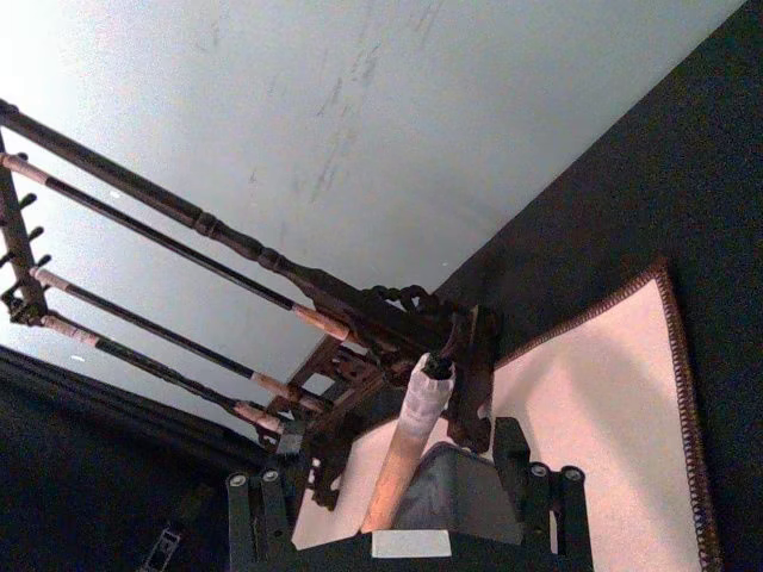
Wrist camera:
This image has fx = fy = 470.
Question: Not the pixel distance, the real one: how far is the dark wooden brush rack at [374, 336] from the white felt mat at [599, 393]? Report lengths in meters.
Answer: 0.126

